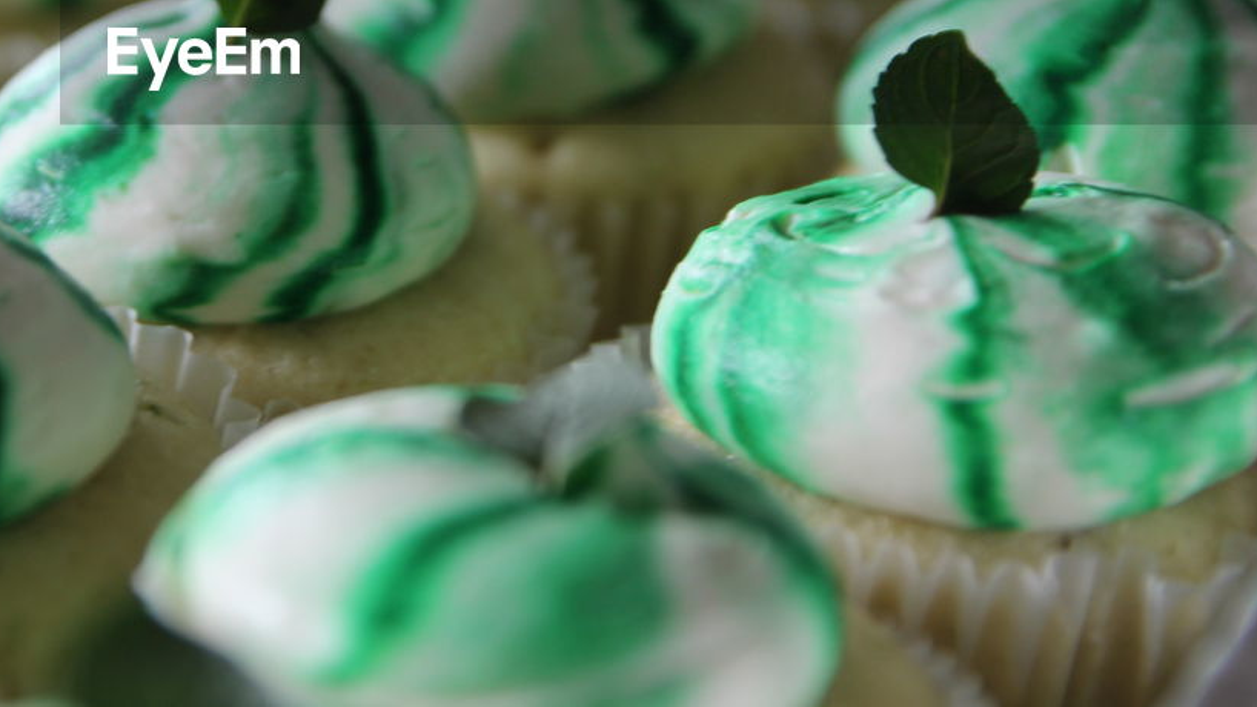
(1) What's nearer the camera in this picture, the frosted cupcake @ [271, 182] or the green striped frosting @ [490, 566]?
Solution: The green striped frosting
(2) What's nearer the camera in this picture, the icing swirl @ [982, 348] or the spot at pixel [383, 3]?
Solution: The icing swirl @ [982, 348]
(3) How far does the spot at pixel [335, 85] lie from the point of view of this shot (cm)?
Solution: About 37.0 centimetres
